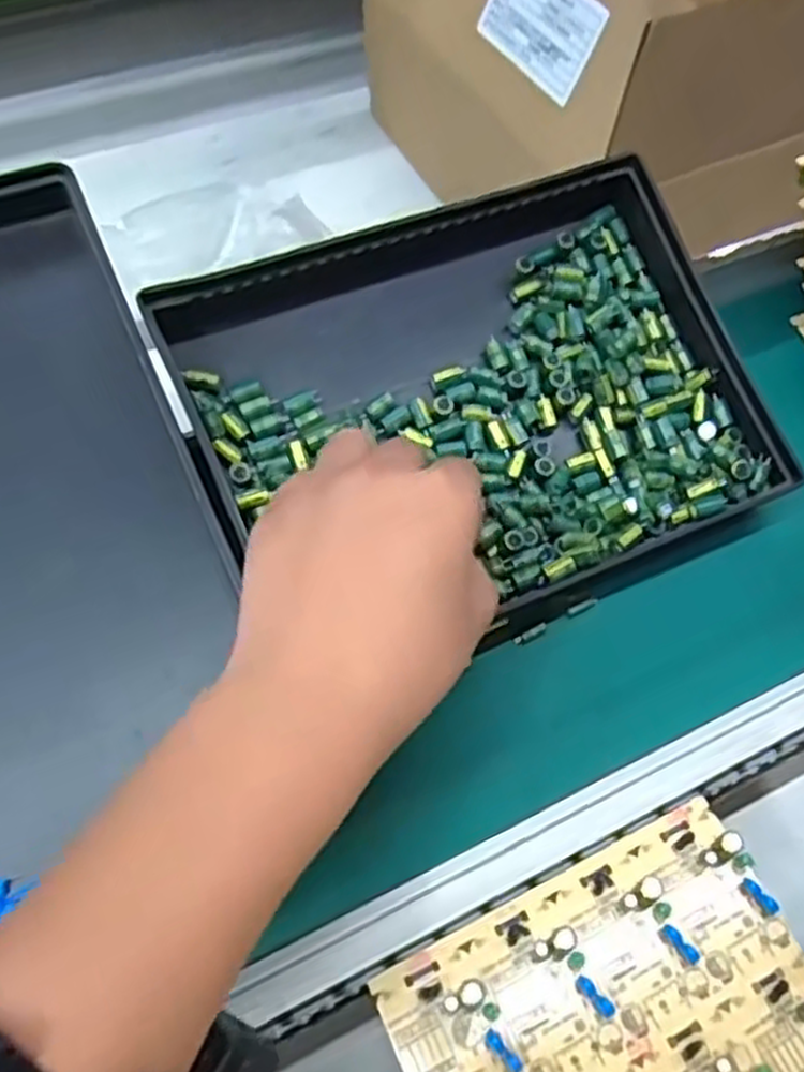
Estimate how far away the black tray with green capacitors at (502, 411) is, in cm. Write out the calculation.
Opposite edges: (219, 517), (722, 323)
True size ≈ 22.5 cm
Apparent size = √((722 − 219)² + (517 − 323)²) = 539 px
Focal length ≈ 850 px
Depth = focal length × true size / apparent size = 850 × 22.5 / 539 = 35.5 cm
